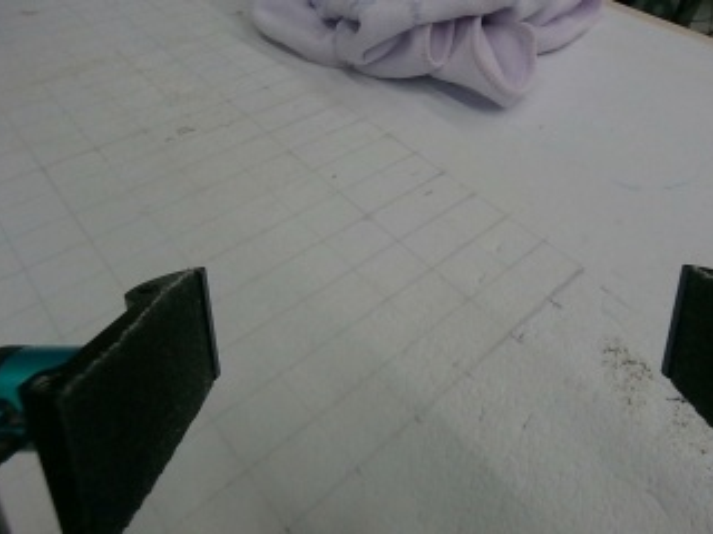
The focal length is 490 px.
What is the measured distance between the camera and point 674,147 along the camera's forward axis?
0.805 ft

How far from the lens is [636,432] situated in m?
0.144

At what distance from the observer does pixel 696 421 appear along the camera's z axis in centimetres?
14.6

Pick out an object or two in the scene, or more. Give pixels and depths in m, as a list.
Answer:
- cloth (428, 34): 0.254 m

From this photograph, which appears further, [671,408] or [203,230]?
[203,230]

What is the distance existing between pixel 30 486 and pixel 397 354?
0.109 m

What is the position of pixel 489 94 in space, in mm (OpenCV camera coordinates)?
(72, -94, 257)

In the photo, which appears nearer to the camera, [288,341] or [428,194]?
[288,341]

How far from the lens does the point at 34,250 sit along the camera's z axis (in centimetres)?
19.0

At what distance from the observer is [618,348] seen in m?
0.165

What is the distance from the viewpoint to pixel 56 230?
0.197 m

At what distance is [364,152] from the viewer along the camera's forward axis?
233mm

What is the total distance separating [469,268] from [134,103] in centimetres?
19.5

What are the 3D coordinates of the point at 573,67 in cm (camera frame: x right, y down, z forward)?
(13.9, -12.8, 30.0)

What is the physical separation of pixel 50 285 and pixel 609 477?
19.5 cm

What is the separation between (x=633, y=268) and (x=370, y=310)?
0.359ft

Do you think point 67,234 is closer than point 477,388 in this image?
No

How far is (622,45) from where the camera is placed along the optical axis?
0.325 m
